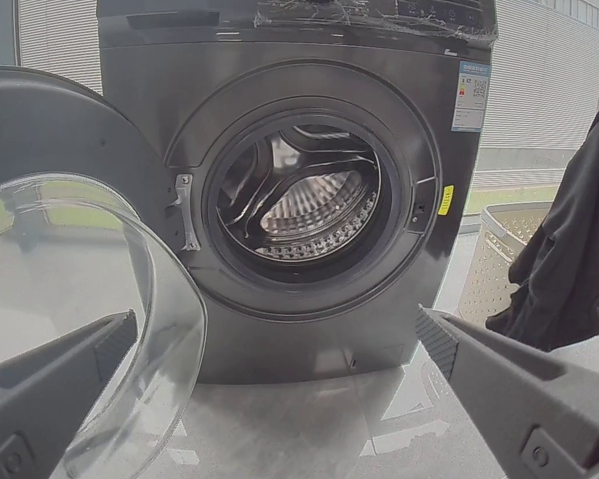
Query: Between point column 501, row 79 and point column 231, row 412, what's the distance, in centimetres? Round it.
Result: 149
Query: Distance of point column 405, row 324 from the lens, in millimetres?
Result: 653
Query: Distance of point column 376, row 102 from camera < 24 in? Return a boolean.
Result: True
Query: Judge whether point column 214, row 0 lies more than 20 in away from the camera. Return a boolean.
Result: False
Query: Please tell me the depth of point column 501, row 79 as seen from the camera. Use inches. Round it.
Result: 40
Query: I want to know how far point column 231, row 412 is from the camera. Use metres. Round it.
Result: 0.64
